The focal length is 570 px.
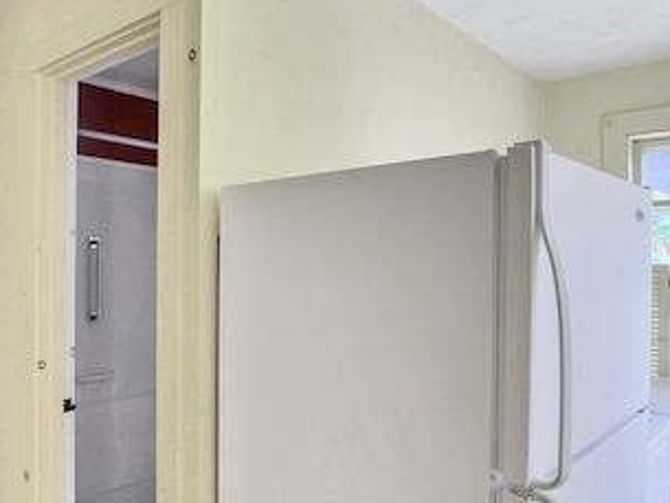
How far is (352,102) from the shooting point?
1858mm

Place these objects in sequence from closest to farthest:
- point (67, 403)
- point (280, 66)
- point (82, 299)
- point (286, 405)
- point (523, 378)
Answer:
point (523, 378) < point (286, 405) < point (280, 66) < point (67, 403) < point (82, 299)

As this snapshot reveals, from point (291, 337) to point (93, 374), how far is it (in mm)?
1986

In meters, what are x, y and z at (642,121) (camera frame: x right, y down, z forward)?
(1.49, -0.62, 3.03)

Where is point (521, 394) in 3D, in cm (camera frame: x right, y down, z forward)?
(29, 23, 92)

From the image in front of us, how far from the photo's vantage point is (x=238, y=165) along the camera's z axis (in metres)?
1.42

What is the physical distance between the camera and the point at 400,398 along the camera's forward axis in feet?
3.39

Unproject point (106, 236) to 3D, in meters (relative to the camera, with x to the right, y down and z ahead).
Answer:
(-1.18, -0.07, 2.88)

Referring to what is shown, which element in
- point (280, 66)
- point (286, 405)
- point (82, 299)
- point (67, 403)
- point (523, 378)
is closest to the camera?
point (523, 378)

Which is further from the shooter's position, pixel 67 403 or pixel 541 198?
pixel 67 403

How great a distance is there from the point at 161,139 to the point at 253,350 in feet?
1.91

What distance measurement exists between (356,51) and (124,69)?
136 cm

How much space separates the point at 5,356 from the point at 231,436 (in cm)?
113

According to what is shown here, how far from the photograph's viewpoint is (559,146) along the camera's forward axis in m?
3.26

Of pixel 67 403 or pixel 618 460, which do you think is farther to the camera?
pixel 67 403

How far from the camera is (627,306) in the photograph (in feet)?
4.51

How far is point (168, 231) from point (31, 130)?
820 mm

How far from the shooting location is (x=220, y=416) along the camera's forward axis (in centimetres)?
132

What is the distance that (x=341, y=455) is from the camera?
110 cm

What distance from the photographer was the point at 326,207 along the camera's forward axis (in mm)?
1170

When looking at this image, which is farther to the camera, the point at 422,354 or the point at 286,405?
the point at 286,405

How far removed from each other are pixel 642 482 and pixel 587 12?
1786 millimetres
